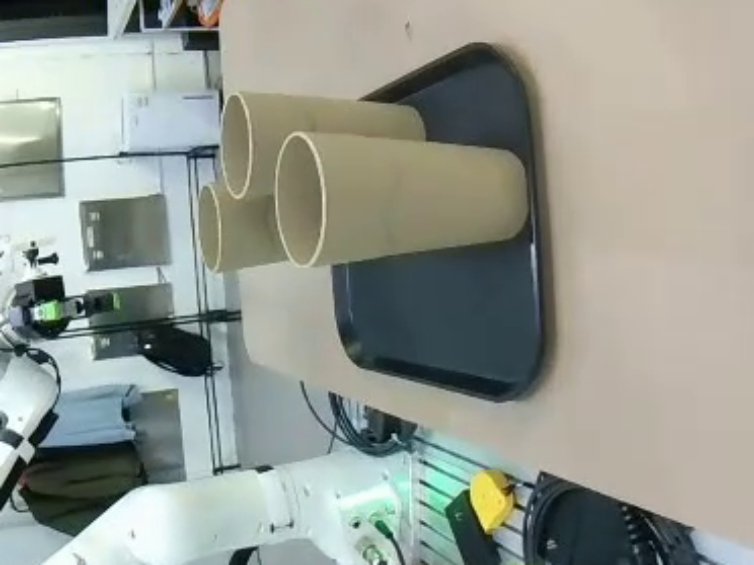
(1) Let me know the depth of the tray. (Unit: inches)
Solution: 23.3 inches, roughly.
(2) I need the width of the tall tan paper cup at (359, 197). (Unit: inches)
Solution: Maybe 2.7 inches.
(3) What would the tall tan paper cup at (359, 197) measure tip to tip? (Unit: inches)
Solution: Estimated 6.7 inches.
(4) How distant is the tray at (448, 318) from the tall tan paper cup at (359, 197)? (Unit: inches)
Solution: I'd say 8.0 inches.
